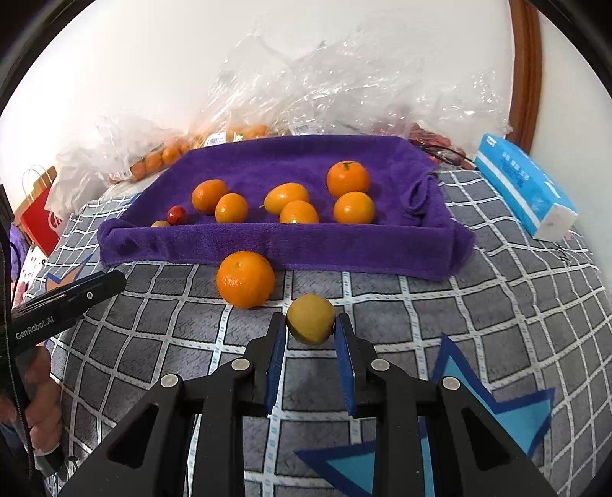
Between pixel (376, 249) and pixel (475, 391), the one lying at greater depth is pixel (376, 249).
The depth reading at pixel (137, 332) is 14.3 cm.
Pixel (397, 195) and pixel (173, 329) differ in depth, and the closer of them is pixel (173, 329).
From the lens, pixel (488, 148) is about 22.3 cm away.
